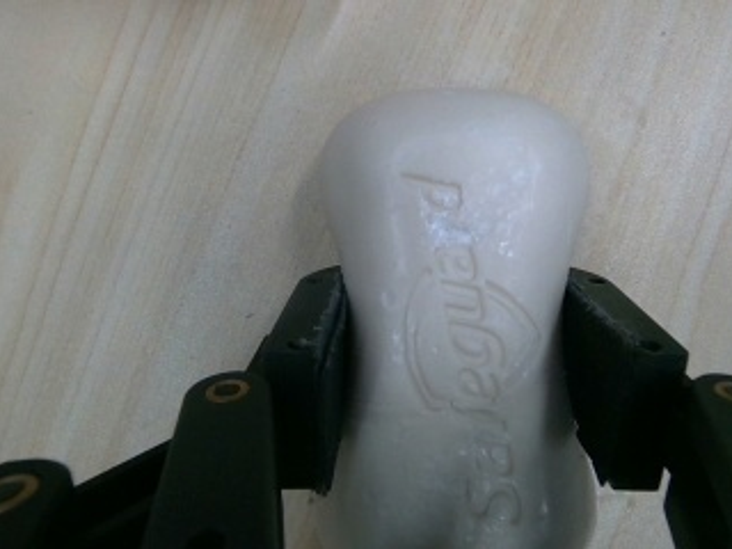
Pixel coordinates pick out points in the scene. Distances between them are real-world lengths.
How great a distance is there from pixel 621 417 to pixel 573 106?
7.5 cm

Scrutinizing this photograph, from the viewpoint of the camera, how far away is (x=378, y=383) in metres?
0.073

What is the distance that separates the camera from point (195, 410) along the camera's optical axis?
64 millimetres

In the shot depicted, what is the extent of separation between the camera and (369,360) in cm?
7.6

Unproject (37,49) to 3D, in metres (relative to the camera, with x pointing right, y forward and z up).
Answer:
(-0.077, 0.124, 0.053)

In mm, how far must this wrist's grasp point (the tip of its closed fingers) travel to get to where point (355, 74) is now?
59

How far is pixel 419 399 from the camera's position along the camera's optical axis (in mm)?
70

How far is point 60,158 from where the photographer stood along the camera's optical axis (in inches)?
4.81

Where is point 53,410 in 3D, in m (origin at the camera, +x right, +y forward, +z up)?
(-0.071, 0.120, -0.031)

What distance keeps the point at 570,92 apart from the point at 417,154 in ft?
0.194

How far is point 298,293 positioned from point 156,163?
58mm

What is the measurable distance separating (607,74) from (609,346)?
0.074 meters

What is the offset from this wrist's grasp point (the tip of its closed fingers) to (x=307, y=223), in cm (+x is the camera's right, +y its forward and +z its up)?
(-3.2, 0.4, 1.9)

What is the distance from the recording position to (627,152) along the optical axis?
4.32 inches

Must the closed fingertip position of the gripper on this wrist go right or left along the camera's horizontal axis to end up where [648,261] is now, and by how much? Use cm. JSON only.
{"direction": "right", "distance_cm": 4.5}

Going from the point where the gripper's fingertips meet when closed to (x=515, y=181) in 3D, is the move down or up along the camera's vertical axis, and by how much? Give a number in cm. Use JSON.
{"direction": "up", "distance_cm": 2.2}

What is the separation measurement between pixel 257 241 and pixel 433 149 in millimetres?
56

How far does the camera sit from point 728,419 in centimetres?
5.7

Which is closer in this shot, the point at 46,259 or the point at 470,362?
the point at 470,362

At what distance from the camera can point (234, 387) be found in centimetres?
6.9

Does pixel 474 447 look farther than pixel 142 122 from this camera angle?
No

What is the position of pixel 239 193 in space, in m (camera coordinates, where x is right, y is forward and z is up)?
(-0.029, 0.118, 0.019)

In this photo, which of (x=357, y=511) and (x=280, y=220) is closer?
(x=357, y=511)

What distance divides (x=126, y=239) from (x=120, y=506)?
7.1 centimetres

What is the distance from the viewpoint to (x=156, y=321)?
11.8cm
